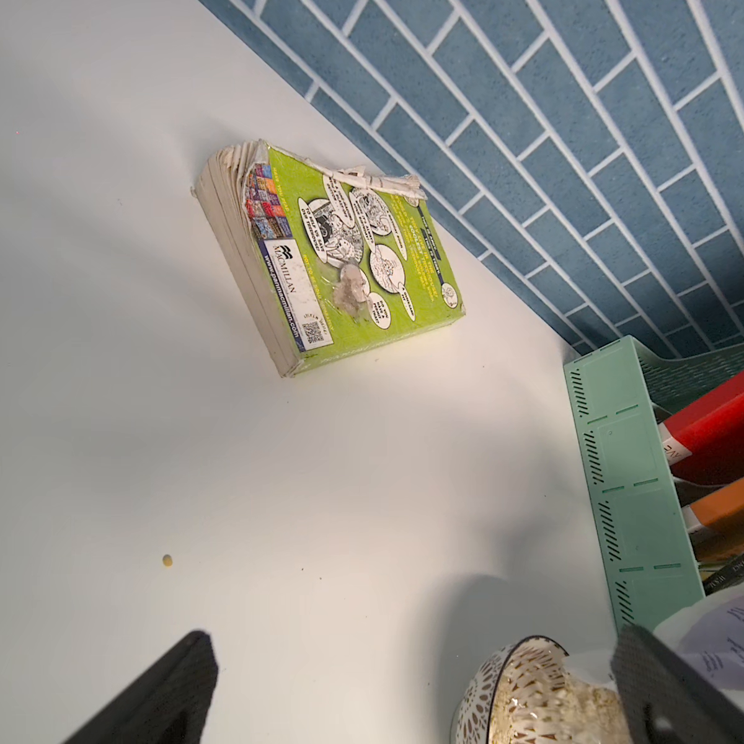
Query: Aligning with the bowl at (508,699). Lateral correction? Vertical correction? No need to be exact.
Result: right: 0.06 meters and down: 0.17 meters
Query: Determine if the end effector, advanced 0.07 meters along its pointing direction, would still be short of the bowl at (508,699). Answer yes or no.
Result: yes
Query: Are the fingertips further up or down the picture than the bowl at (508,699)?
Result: up
